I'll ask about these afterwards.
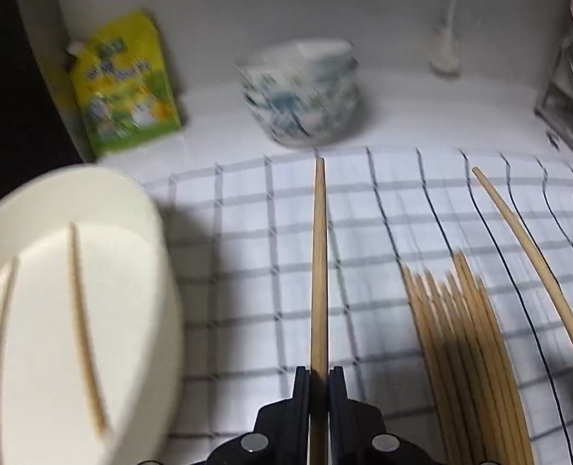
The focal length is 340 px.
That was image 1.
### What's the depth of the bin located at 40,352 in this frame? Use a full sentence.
In this image, the depth of the bin located at 40,352 is roughly 7.7 in.

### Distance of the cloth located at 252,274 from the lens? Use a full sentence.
The distance from the camera to the cloth located at 252,274 is 9.9 in.

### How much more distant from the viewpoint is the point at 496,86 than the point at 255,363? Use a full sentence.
From the viewpoint, the point at 496,86 is farther than the point at 255,363 by approximately 8.0 in.

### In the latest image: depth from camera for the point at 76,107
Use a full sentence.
The distance from the camera to the point at 76,107 is 14.2 in.

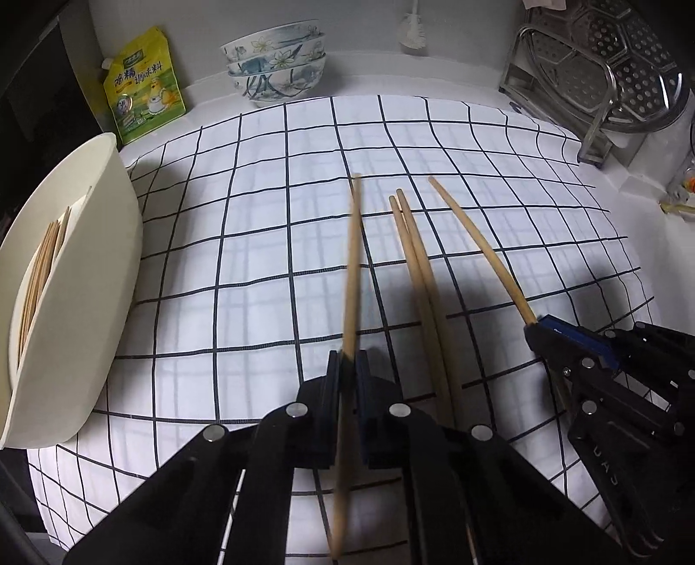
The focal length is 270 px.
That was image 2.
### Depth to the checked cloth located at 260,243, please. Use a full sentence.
The z-distance from the camera to the checked cloth located at 260,243 is 6.4 in.

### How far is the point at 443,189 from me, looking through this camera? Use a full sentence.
The distance between the lens and the point at 443,189 is 7.2 in.

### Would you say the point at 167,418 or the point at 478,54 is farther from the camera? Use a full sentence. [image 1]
From the camera's viewpoint, the farther of the point at 167,418 and the point at 478,54 is the point at 478,54.

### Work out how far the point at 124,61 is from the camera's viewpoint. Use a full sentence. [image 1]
The point at 124,61 appears at a camera distance of 14.0 in.

